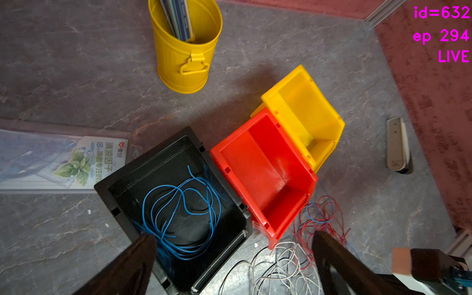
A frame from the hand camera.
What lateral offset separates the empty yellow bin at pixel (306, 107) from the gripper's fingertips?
Right 6.1 in

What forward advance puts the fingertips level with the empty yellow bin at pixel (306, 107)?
~11.3 in

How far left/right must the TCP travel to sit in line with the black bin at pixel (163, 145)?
Left 3.4 in

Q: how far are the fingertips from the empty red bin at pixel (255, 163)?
~9.2 in

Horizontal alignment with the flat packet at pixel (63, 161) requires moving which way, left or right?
Left

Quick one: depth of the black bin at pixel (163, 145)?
~8.0 in

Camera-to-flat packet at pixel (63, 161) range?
~8.9 in

